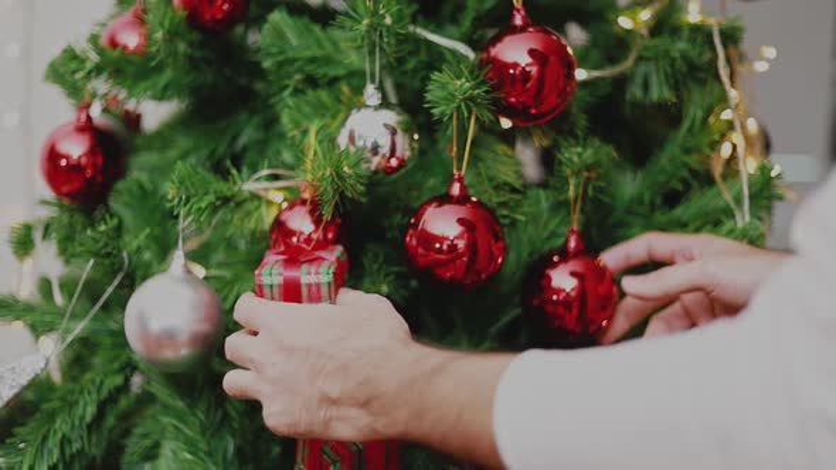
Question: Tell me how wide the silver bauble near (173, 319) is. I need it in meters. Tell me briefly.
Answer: The width of the silver bauble near (173, 319) is 0.059 m.

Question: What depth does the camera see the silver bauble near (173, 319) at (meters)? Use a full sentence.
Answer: Along the camera's viewing axis, the silver bauble near (173, 319) is 0.731 m out.

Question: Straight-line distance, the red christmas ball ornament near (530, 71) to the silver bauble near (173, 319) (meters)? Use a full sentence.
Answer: The red christmas ball ornament near (530, 71) and the silver bauble near (173, 319) are 0.269 m apart.

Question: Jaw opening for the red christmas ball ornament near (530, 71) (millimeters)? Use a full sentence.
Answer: A grasp on the red christmas ball ornament near (530, 71) requires a jaw opening of about 55 mm.

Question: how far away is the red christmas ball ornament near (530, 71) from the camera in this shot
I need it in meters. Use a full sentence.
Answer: The distance from the camera to the red christmas ball ornament near (530, 71) is 0.755 m.

